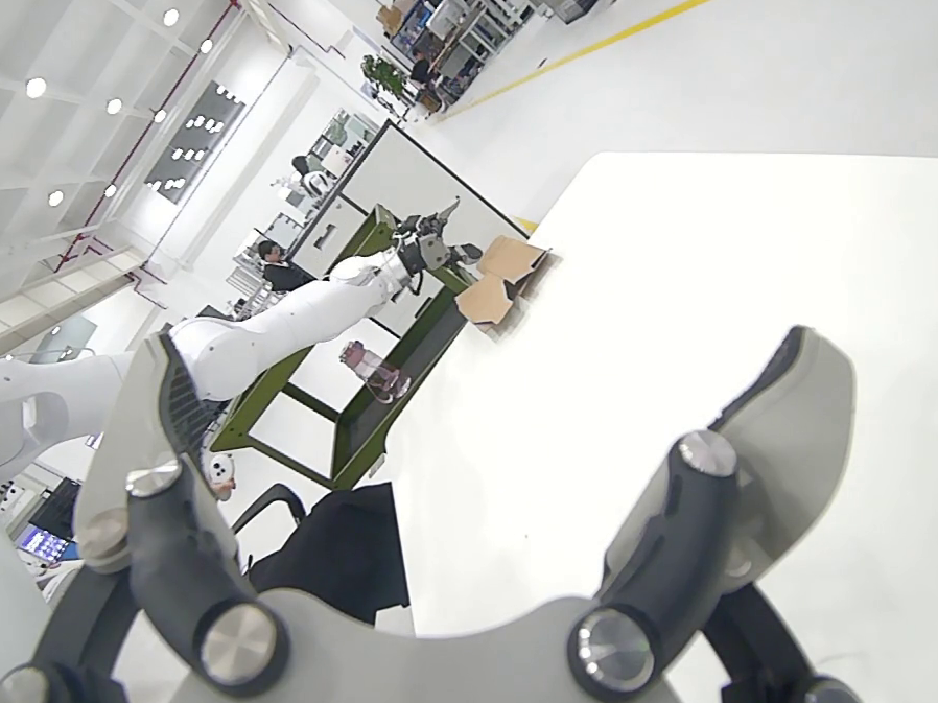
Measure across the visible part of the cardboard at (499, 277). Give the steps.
True size ~ 14.6 cm
Endpoints: (470, 321), (524, 241)
Size in the image = sqrt((524 - 470)**2 + (321 - 241)**2) = 97 px
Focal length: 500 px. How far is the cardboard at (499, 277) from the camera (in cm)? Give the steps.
Distance from the camera = focal length * true size / size in the image = 500 * 14.6 / 97 = 75.3 cm
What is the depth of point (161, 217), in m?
6.204
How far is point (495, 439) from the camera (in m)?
0.591
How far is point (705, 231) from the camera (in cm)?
48.7
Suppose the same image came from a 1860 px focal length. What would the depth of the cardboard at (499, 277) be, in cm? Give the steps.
Distance from the camera = focal length * true size / size in the image = 1860 * 14.6 / 97 = 280.0 cm
